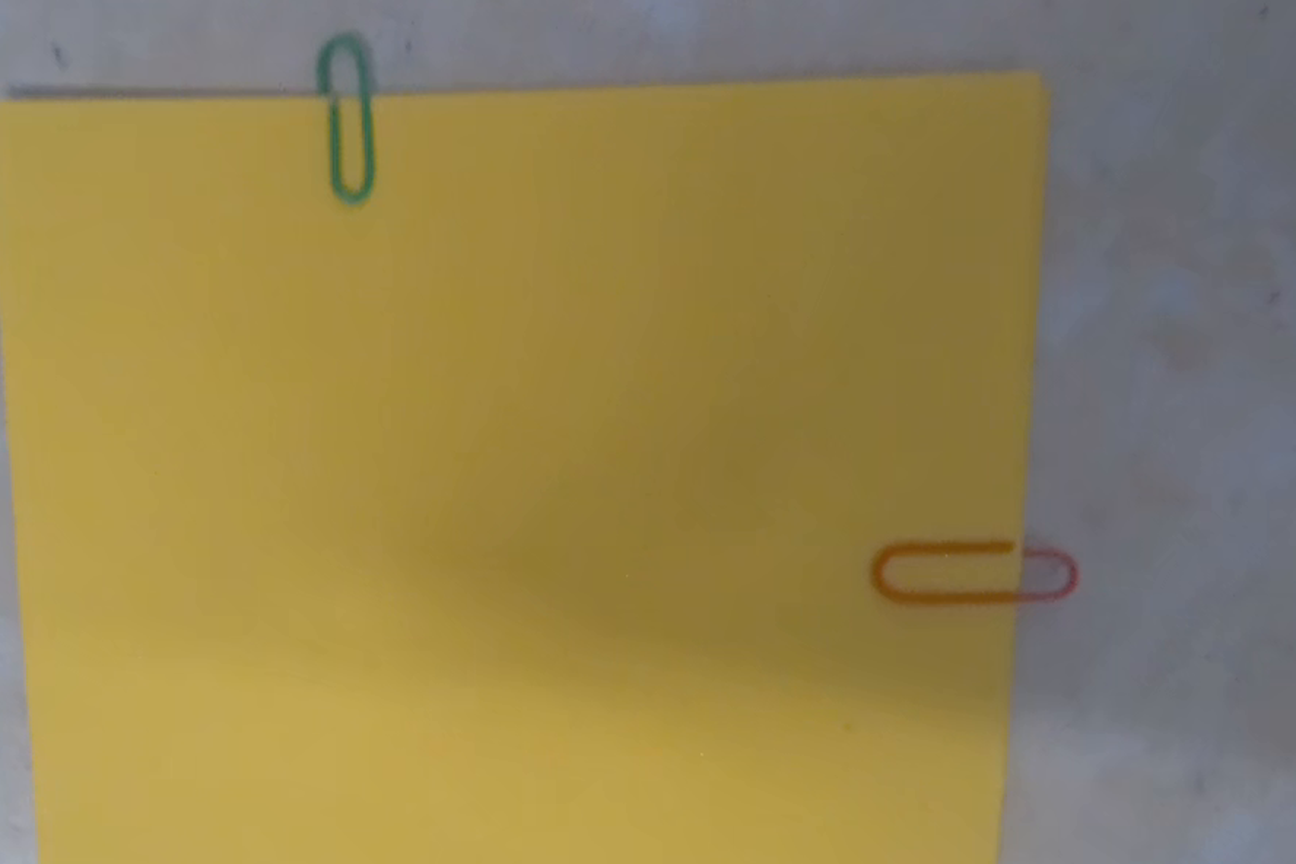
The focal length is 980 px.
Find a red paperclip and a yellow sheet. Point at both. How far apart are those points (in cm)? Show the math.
Red paperclip: at (907, 550), depth: about 14.1 cm
Yellow sheet: at (517, 775), depth: about 14.9 cm
Gap across the image: about 6.4 cm
Depth gap = 14.9 - 14.1 = 0.8 cm
Straight-line distance = sqrt(gap across the image^2 + depth gap^2) = sqrt(6.4^2 + 0.8^2) = 6.4 cm
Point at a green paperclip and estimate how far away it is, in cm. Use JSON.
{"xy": [342, 40], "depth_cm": 13.7}
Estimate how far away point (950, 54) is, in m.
0.13
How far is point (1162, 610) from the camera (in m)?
0.14
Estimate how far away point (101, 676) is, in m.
0.15
